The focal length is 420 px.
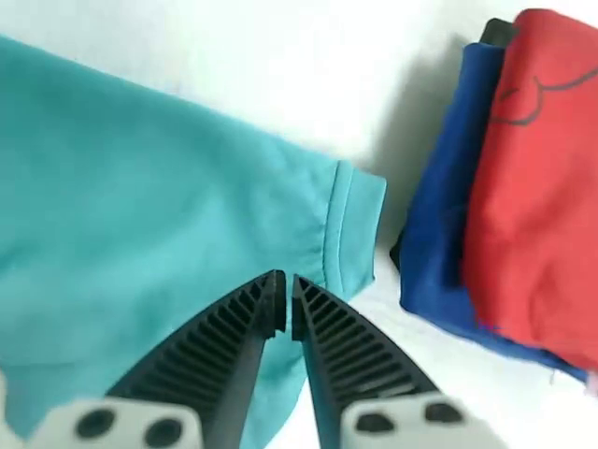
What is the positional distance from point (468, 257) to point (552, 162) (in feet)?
0.17

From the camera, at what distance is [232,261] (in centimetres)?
22.1

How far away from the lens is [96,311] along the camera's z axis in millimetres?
212

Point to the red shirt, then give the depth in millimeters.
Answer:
[542,167], 174 millimeters

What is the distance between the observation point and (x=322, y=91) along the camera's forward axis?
0.22m

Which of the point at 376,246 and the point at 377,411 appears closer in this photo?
the point at 377,411

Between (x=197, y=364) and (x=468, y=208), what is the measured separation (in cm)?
13.3

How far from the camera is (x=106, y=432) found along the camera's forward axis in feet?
0.23

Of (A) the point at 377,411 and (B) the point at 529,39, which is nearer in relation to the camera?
(A) the point at 377,411

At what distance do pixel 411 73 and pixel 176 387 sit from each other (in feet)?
0.66

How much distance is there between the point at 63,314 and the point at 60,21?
14.2cm

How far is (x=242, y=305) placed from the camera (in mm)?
116

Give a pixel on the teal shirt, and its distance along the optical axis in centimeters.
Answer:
(141, 187), 21.2 centimeters

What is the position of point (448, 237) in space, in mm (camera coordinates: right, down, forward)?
(61, 5, 183)

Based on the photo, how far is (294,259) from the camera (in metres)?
0.23

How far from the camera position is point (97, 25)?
0.671 ft

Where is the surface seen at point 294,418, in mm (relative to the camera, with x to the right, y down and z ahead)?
(-7, 106, 231)

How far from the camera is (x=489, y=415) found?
248 mm
